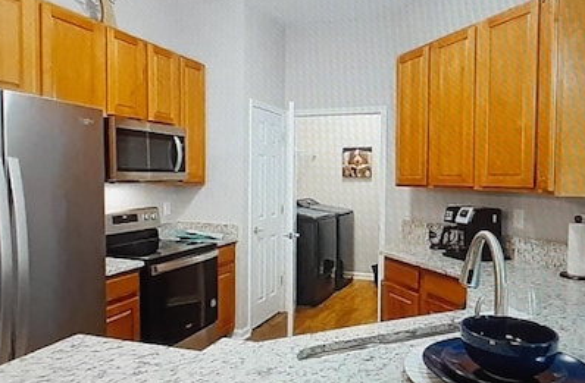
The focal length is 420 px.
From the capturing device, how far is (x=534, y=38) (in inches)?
78.1

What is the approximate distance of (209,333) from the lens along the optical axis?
3130 mm

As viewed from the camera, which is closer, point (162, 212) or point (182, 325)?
point (182, 325)

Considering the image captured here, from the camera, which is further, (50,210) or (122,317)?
(122,317)

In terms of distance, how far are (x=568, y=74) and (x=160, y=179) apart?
2.39 metres

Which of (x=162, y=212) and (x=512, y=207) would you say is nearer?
(x=512, y=207)

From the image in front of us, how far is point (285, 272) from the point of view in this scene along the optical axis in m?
4.20

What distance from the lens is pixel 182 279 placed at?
2813 mm

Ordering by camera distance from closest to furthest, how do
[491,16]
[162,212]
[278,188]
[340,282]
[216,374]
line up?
1. [216,374]
2. [491,16]
3. [162,212]
4. [278,188]
5. [340,282]

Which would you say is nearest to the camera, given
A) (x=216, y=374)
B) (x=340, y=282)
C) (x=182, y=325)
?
(x=216, y=374)

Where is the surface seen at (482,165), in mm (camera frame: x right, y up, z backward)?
(1040, 152, -2345)

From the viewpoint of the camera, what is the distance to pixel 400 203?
3.57 metres

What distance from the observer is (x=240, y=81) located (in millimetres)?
3439

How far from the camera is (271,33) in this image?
150 inches

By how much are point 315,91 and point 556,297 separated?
2848 mm

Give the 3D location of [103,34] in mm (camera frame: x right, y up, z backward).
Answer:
(-1167, 974, -2526)

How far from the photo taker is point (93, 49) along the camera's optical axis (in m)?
2.46

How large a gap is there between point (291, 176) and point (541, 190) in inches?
79.2

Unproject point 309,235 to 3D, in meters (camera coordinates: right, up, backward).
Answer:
(0.17, -0.45, -4.52)

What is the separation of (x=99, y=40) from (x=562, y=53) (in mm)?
2447

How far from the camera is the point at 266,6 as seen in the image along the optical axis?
3.52m

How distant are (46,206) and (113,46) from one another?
1280 mm

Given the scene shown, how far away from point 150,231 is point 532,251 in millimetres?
2492
